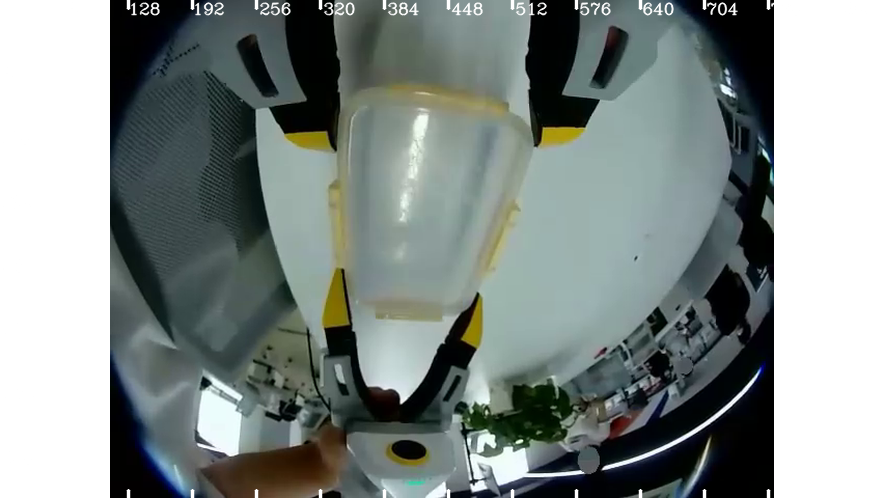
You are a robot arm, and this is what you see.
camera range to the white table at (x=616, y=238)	26.7 centimeters
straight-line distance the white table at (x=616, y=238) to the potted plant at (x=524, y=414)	56.1 centimeters
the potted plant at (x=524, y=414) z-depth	48.1 centimeters
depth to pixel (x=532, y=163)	18.9 centimeters
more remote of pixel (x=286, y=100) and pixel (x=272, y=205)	pixel (x=272, y=205)
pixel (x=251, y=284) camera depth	22.4 centimeters
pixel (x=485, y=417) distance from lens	54.7 centimeters
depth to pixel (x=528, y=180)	20.1 centimeters
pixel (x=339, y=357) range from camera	13.6 centimeters
